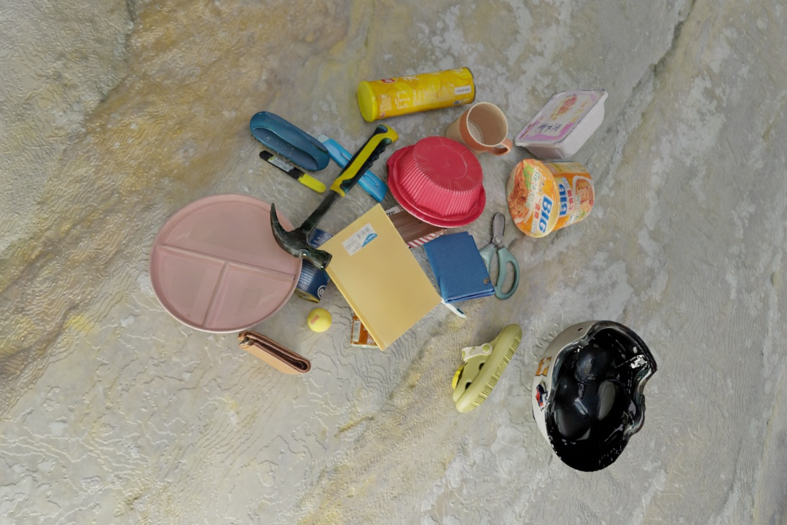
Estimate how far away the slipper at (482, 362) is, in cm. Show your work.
Edge pixels: (513, 324), (460, 413)
Real size across the line of sight ~ 19.1 cm
Apparent size = sqrt((513 - 460)**2 + (413 - 324)**2) = 104 px
Focal length ~ 670 px
Depth = focal length * real size / apparent size = 670 * 19.1 / 104 = 123.0 cm
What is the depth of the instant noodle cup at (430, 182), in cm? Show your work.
Edge pixels: (386, 182), (482, 182)
Real size across the line of sight ~ 17.1 cm
Apparent size = 482 - 386 = 96 px
Depth = focal length * real size / apparent size = 670 * 17.1 / 96 = 119.3 cm
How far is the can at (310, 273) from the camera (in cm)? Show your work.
Edge pixels: (326, 231), (309, 300)
Real size across the line of sight ~ 11.8 cm
Apparent size = sqrt((326 - 309)**2 + (300 - 231)**2) = 71 px
Depth = focal length * real size / apparent size = 670 * 11.8 / 71 = 111.4 cm
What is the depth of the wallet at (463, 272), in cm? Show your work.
Edge pixels: (446, 234), (470, 300)
Real size across the line of sight ~ 12.7 cm
Apparent size = sqrt((470 - 446)**2 + (300 - 234)**2) = 70 px
Depth = focal length * real size / apparent size = 670 * 12.7 / 70 = 121.6 cm
